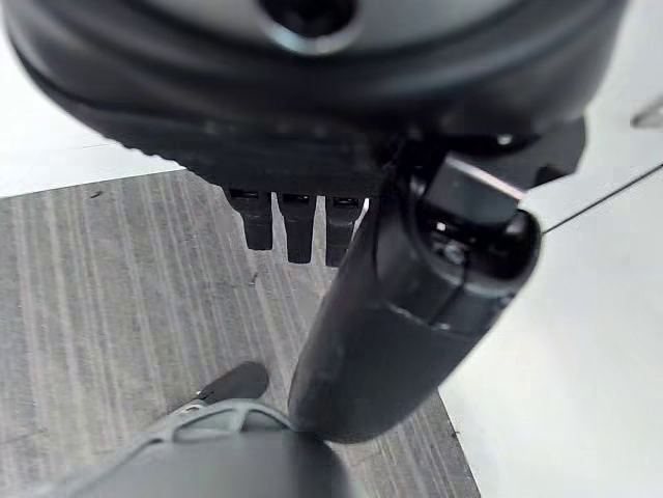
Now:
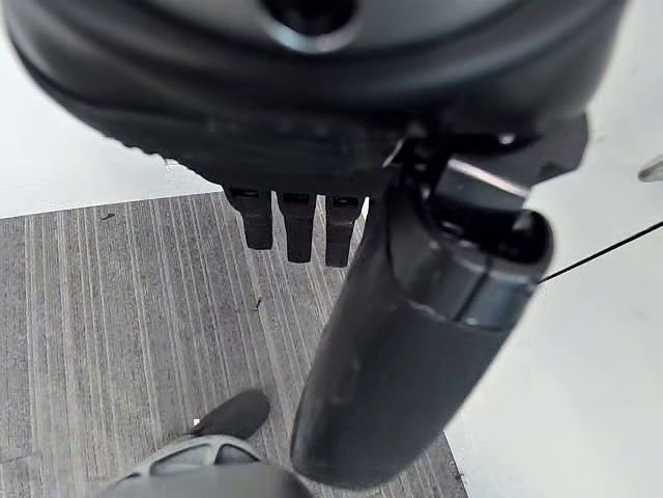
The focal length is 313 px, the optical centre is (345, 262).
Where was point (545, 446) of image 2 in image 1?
[539, 401]
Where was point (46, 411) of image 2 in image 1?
[48, 389]
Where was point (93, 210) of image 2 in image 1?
[81, 188]
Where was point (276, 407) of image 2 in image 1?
[276, 377]
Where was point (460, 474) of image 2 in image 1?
[456, 432]
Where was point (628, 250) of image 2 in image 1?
[621, 200]
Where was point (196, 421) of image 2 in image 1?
[198, 393]
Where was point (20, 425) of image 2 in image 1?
[23, 404]
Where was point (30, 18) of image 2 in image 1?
on the gripper
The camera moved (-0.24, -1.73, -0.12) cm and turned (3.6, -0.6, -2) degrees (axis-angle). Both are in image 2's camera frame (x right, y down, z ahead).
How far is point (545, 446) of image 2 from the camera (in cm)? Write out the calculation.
In image 1: (539, 401)
Lens distortion: small
Corrected for the turn = (539, 401) rotated by (-3.6, 0.6, 2) degrees = (544, 433)
Disparity in y = 433 - 446 = -13 px
Pixels from centre = 433 - 262 = 171 px
Depth = (focal length * move down - pixels from centre * move ahead) / disparity = (313 * (-1.73) - 171 * (-0.12)) / (-13) = (-541.49 - (-20.52)) / (-13) = -520.97 / (-13) = 40.1 cm
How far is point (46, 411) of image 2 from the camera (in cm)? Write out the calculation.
In image 1: (48, 389)
Lens distortion: small
Corrected for the turn = (48, 389) rotated by (-3.6, 0.6, 2) degrees = (42, 400)
Disparity in y = 400 - 411 = -11 px
Pixels from centre = 400 - 262 = 138 px
Depth = (focal length * move down - pixels from centre * move ahead) / disparity = (313 * (-1.73) - 138 * (-0.12)) / (-11) = (-541.49 - (-16.56)) / (-11) = -524.93 / (-11) = 47.7 cm
